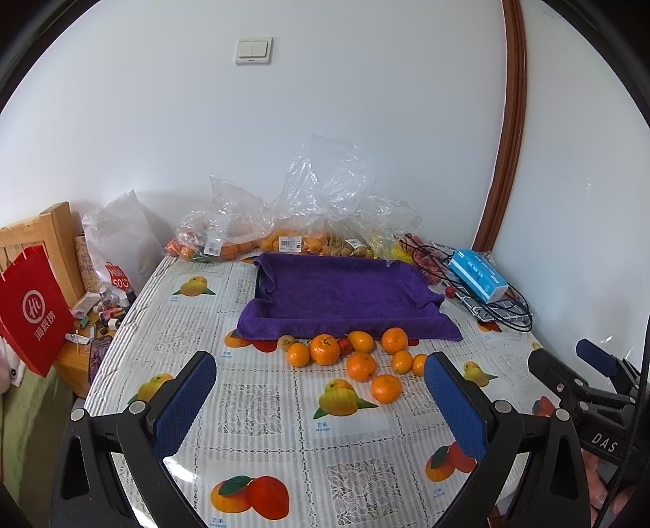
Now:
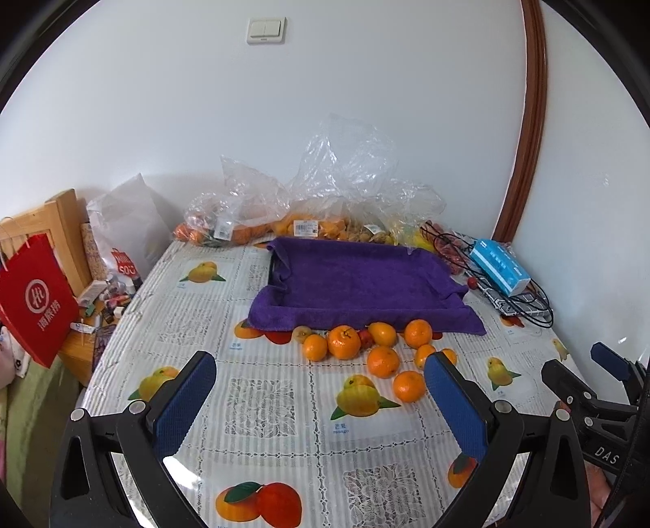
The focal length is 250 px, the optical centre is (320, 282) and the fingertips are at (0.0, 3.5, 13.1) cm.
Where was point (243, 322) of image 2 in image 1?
[232, 333]
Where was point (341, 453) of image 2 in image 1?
[323, 449]
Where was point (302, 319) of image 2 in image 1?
[286, 329]
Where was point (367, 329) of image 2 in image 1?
[346, 337]
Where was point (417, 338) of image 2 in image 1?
[393, 345]
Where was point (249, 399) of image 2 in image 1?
[239, 402]
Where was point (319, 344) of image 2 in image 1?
[301, 351]
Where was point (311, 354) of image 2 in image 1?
[295, 360]
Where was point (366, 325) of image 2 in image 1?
[345, 334]
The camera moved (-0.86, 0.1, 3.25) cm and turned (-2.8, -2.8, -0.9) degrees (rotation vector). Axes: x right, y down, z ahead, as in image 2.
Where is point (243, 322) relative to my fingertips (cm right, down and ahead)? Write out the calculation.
Match in image 1: (232, 333)
Lens distortion: small
Without the rotation = (232, 333) rotated by (2.8, 2.8, 0.9) degrees = (246, 318)
Disparity in y = 318 − 322 = -4 px, too small to triangulate
Estimated depth ≈ 34.8 cm
Right of the camera ≈ -11.2 cm
Down from the camera ≈ 5.9 cm
From the fingertips = (right, down, depth) − fingertips = (-11.2, 5.9, 34.8) − (0.0, 3.5, 13.1) = (-11.2, 2.4, 21.7) cm
Between the fingers? no
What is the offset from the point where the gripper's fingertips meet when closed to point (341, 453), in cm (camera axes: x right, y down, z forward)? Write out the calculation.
Match in image 1: (323, 449)
Lens distortion: large, but it mostly cancels out here
Without the rotation = (323, 449) rotated by (2.8, 2.8, 0.9) degrees = (333, 432)
Disparity in y = 432 − 453 = -21 px
Pixels from centre = 432 − 282 = 150 px
Depth = (focal length × move down − pixels from centre × move ahead) ÷ disparity = (250 × 0.1 − 150 × 3.25) ÷ (-21) = (25 − 487.5) ÷ (-21) = -462.5 ÷ (-21) = 22.0 cm
Right of the camera ≈ 2.1 cm
Down from the camera ≈ 18.2 cm
From the fingertips = (right, down, depth) − fingertips = (2.1, 18.2, 22.0) − (0.0, 3.5, 13.1) = (2.1, 14.7, 8.9) cm
Between the fingers? no
